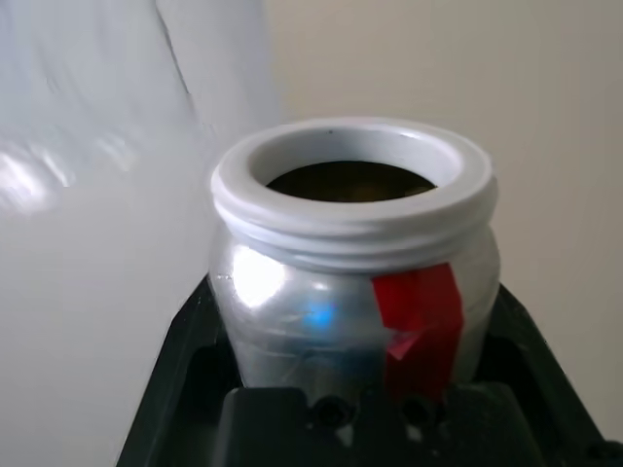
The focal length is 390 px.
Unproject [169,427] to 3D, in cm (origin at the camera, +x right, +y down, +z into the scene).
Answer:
(-2.4, 3.3, 6.5)

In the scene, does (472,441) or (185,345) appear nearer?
(472,441)

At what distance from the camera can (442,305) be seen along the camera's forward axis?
0.067m

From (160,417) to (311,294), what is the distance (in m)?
0.034

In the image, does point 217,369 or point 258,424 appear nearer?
point 258,424

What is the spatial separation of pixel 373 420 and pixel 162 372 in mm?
41

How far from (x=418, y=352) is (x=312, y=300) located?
0.81 inches

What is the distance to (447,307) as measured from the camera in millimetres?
67

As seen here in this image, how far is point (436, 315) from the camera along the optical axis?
2.61 inches

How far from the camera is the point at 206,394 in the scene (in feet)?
0.265

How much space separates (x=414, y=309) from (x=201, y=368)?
4.5 cm

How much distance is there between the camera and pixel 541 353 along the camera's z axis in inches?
2.97

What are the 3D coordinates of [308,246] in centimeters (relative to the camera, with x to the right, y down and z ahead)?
(-0.1, 0.2, 6.4)

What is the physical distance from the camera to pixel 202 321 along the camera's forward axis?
3.33 inches

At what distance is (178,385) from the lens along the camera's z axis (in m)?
0.071

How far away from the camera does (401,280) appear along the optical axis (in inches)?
2.62

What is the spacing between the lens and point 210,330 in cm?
8.3

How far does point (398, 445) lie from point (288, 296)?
0.095ft

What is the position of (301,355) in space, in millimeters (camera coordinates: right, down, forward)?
(-2, 22, 69)
